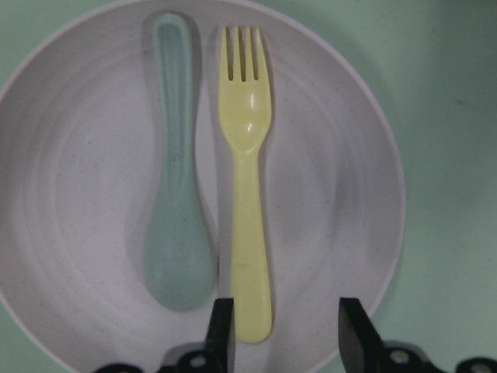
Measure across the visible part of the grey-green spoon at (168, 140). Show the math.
Actual size ≈ 15.1 cm
Endpoints: (159, 17), (182, 310)
Size in the image = sqrt((182 - 159)^2 + (310 - 17)^2) = 294 px
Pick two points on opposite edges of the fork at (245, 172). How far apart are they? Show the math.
Actual size ≈ 16.2 cm
Endpoints: (245, 28), (245, 341)
Size in the image = 341 - 28 = 313 px
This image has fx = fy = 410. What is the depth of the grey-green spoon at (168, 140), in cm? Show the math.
Distance = focal length * actual size / size in the image = 410 * 15.1 / 294 = 21.1 cm
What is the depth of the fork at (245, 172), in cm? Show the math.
Distance = focal length * actual size / size in the image = 410 * 16.2 / 313 = 21.2 cm
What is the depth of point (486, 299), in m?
0.231
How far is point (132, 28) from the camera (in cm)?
18.4
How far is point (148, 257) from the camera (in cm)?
21.6
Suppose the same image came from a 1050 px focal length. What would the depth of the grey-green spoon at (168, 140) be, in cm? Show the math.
Distance = focal length * actual size / size in the image = 1050 * 15.1 / 294 = 53.9 cm
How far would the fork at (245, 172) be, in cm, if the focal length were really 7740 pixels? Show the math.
Distance = focal length * actual size / size in the image = 7740 * 16.2 / 313 = 400.6 cm
